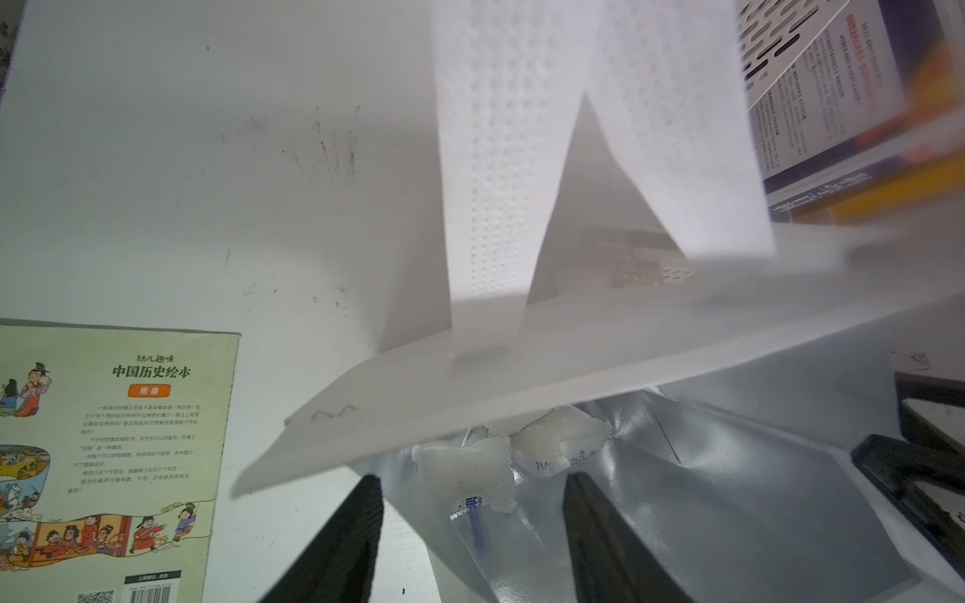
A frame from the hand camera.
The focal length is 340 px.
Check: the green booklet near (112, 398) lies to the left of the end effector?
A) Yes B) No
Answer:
A)
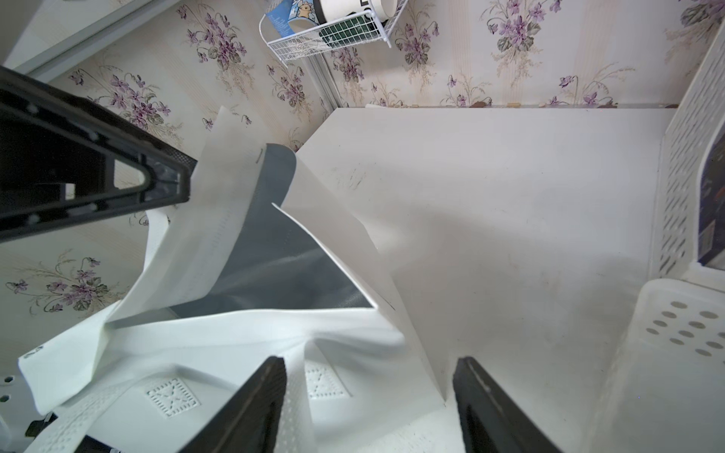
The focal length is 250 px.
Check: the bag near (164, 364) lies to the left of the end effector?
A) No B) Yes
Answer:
B)
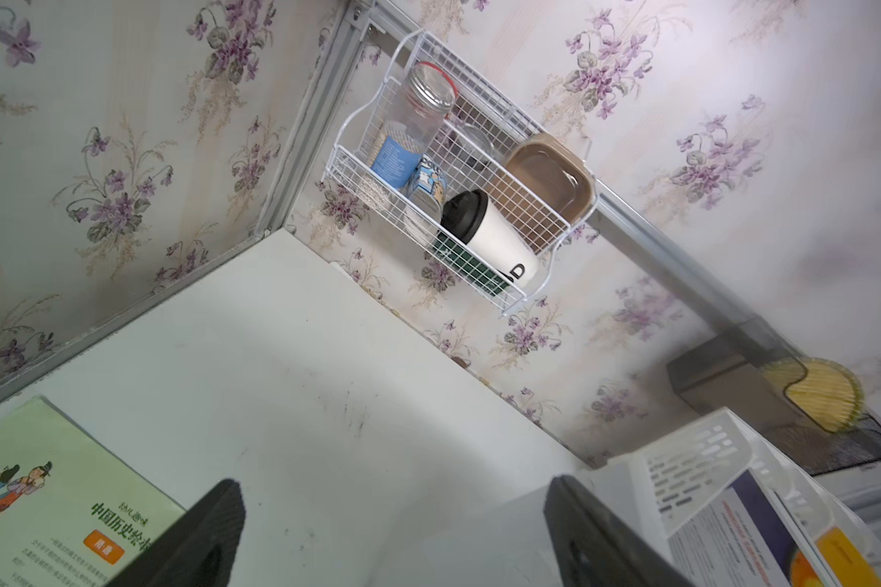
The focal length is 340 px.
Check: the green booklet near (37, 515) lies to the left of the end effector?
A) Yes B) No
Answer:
A)
